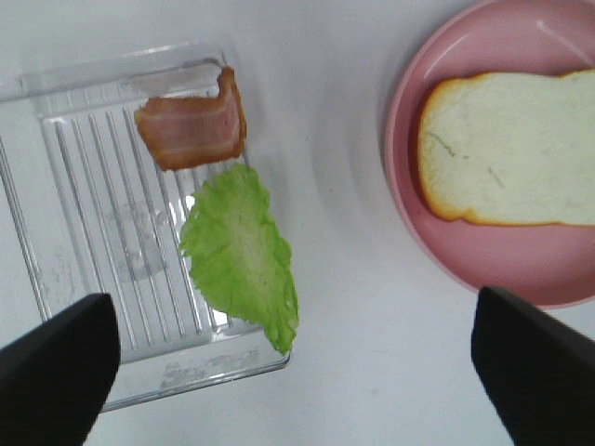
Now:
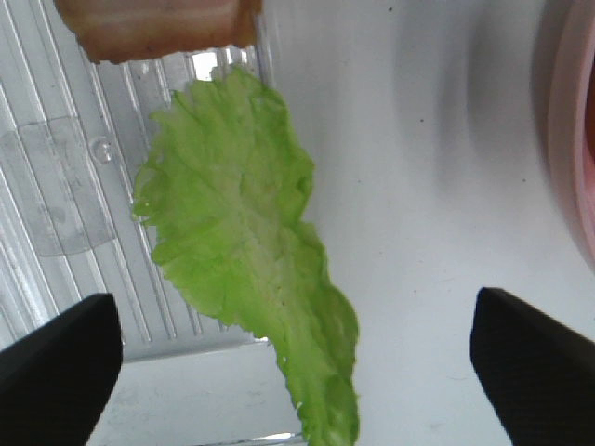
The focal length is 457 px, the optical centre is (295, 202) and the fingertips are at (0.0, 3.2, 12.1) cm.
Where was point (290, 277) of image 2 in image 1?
[268, 267]
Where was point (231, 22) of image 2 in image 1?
[232, 147]
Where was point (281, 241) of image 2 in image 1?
[261, 246]
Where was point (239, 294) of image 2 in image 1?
[239, 292]
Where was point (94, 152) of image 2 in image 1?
[158, 219]
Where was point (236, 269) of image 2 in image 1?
[237, 275]
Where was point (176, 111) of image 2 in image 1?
[204, 190]
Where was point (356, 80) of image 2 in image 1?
[294, 172]
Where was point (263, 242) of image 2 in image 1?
[252, 249]
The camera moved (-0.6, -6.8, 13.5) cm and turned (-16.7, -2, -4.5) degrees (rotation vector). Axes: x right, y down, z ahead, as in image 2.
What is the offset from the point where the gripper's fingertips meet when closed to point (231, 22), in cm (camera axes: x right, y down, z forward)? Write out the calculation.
Match in image 1: (232, 147)
Lens distortion: small, but the parallax is too slight for a reliable depth
Depth by eye: about 14.5 cm
Right of the camera = (x - centre x) * depth / focal length = (231 - 295) * 14.5 / 457 = -2.0 cm
Down from the camera = (y - centre y) * depth / focal length = (22 - 202) * 14.5 / 457 = -5.7 cm
Offset = (right, down, depth) - fingertips = (-2.0, -5.7, 14.5) - (0.0, 3.2, 12.1) = (-2.0, -8.9, 2.4) cm
Between the fingers? no
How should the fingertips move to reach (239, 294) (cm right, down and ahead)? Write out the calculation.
Match in image 1: (239, 292)
Lens distortion: small
Corrected for the turn = (239, 292) rotated by (16.7, 2, 4.5) degrees = (254, 154)
Parallax in y = 154 - 294 = -140 px
Pixels from centre = 154 - 202 = -48 px
Depth = (focal length * move down - pixels from centre * move ahead) / parallax = (457 * (-6.8) - (-48) * 13.5) / (-140) = (-3107.6 - (-648)) / (-140) = -2459.6 / (-140) = 17.6 cm
Right of the camera = (x - centre x) * depth / focal length = (239 - 295) * 17.6 / 457 = -2.2 cm
Down from the camera = (y - centre y) * depth / focal length = (294 - 202) * 17.6 / 457 = 3.5 cm
Offset = (right, down, depth) - fingertips = (-2.2, 3.5, 17.6) - (0.0, 3.2, 12.1) = (-2.2, 0.3, 5.5) cm
Between the fingers? no
